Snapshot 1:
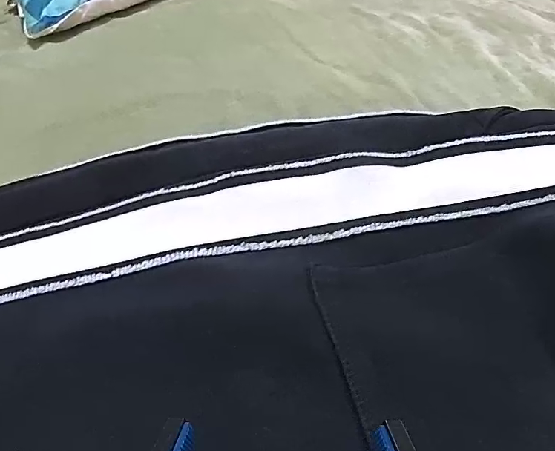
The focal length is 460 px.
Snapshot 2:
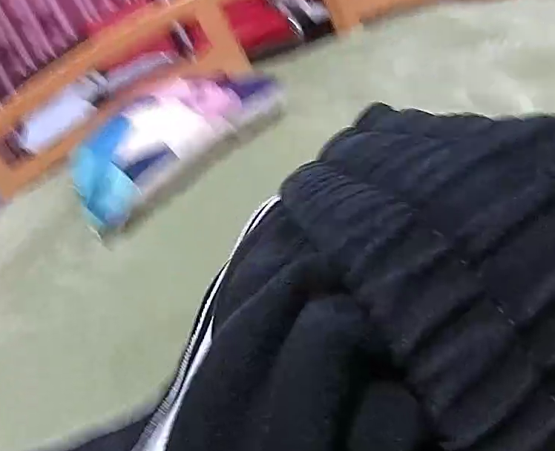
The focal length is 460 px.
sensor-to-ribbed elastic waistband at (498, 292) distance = 3 inches
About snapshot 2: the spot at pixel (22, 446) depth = 12 inches
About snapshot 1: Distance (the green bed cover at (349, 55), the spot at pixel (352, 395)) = 14 inches
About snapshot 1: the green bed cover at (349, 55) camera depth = 17 inches
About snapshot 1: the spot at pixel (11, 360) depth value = 6 inches
